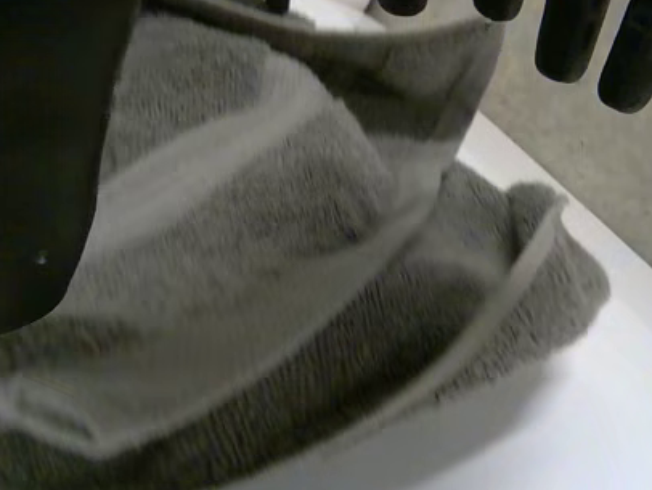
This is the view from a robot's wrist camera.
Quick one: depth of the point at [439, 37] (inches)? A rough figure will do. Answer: 11
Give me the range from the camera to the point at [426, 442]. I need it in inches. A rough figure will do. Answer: 9
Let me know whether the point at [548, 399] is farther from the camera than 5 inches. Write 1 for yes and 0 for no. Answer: 1
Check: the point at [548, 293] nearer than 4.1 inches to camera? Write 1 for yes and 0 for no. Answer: 0
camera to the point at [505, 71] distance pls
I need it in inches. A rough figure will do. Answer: 30
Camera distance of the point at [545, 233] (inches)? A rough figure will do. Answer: 8
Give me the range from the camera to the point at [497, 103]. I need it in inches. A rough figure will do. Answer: 30
